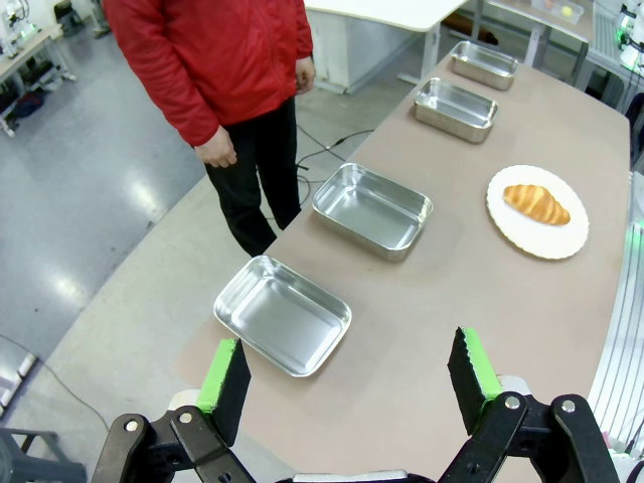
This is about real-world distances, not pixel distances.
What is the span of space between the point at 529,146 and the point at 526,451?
0.813m

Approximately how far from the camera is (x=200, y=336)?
1.811ft

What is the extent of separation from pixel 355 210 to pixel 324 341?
0.243 metres

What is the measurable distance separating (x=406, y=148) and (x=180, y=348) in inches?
50.30

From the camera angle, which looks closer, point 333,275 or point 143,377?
point 333,275

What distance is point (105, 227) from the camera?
1.887 m

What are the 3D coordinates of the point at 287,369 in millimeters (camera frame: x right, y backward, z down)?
(-47, -473, 166)

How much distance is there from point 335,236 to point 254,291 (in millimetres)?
169

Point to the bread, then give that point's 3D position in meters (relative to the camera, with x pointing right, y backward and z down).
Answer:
(536,203), at (0.397, -0.594, -0.080)

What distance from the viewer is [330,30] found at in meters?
1.983

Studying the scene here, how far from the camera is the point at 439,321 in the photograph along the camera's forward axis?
21.21 inches

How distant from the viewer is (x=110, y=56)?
3241 millimetres

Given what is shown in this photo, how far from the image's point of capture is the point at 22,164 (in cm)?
238.7

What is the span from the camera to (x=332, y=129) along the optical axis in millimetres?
2117

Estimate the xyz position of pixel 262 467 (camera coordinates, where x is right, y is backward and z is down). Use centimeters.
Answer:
(-22.6, -118.3, 82.4)

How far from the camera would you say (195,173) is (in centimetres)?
203.0

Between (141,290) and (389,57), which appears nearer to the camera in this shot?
(141,290)

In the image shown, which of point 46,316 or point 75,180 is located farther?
point 75,180
